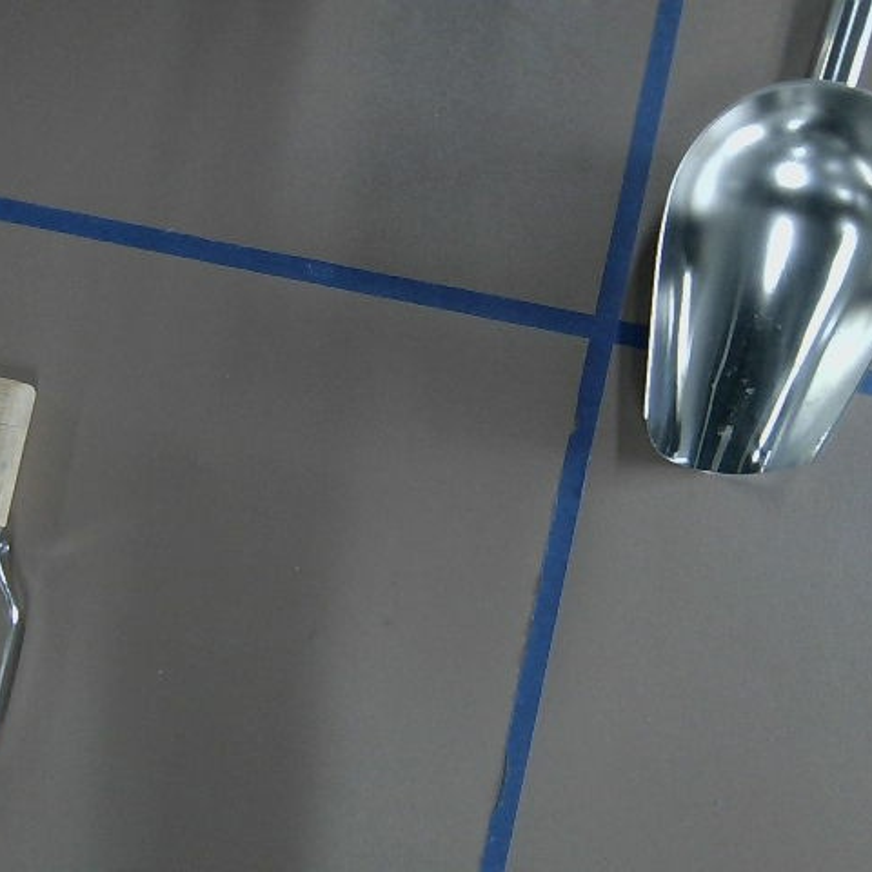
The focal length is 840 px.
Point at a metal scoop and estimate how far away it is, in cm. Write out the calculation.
Pixel: (785, 249)
Opposite edges: (767, 470), (798, 82)
Size in the image = sqrt((798 - 767)**2 + (470 - 82)**2) = 389 px
Physical size ~ 14.5 cm
Distance from the camera = focal length * physical size / size in the image = 840 * 14.5 / 389 = 31.3 cm
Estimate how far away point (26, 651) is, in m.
0.358
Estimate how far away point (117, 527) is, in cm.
35.9
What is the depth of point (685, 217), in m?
0.323
